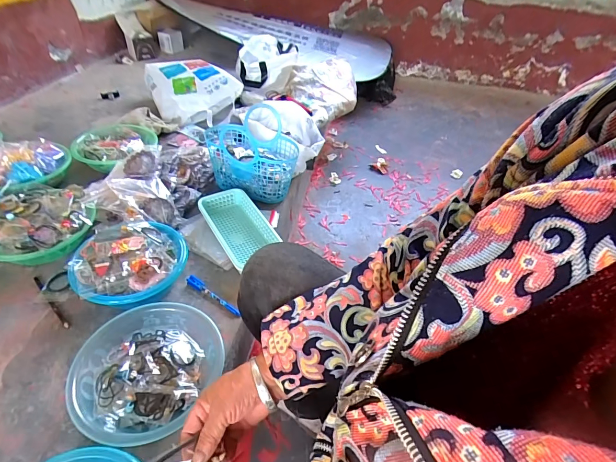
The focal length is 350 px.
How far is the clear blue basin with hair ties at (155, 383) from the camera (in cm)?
61.4
